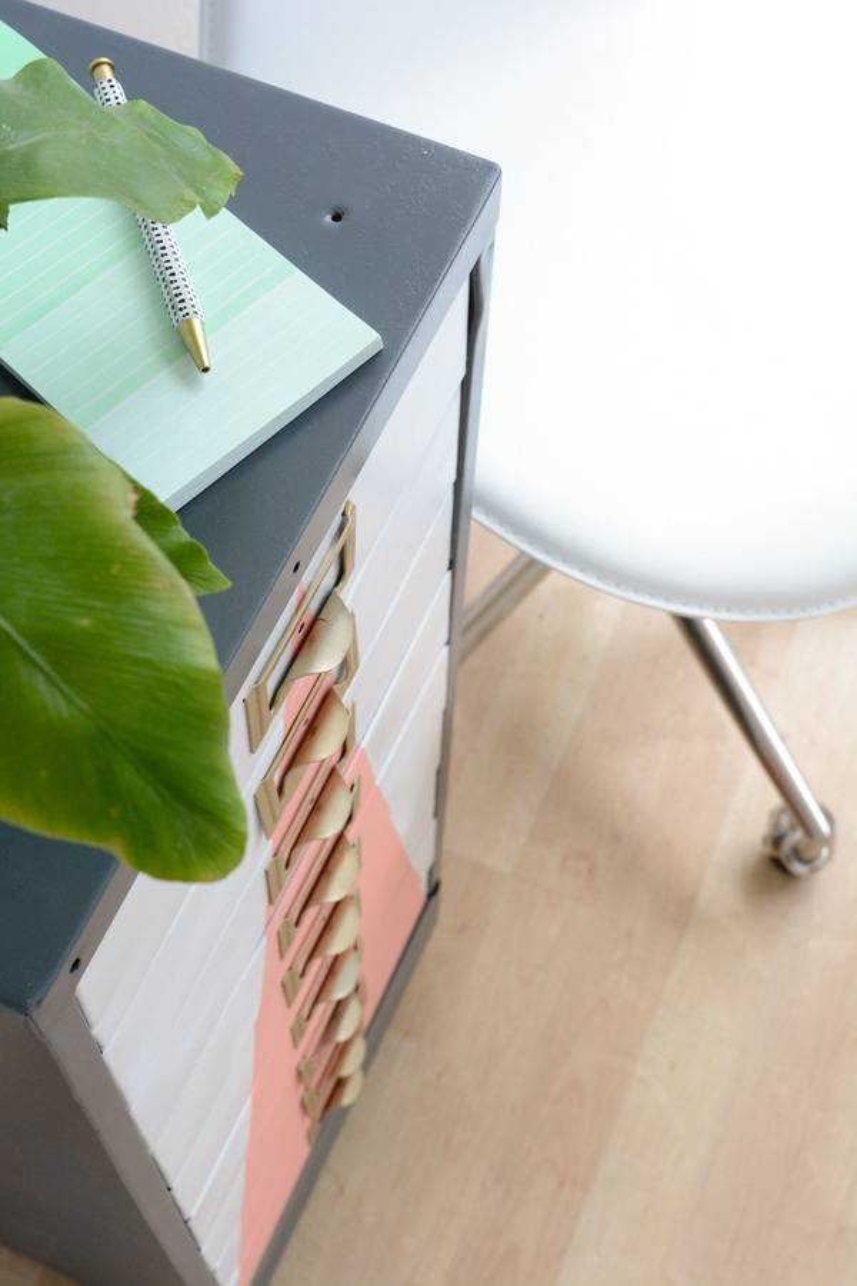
Measure the straight-line distance from the gold drawer handle at 262,690 to the chrome chair leg at 746,708.

0.713m

Hey, how wide's the pen at 162,245?

0.010m

Which is nearest the camera out of the chrome chair leg at 746,708 and the pen at 162,245?

The pen

What's the biggest dimension of the pen at 162,245?

0.128m

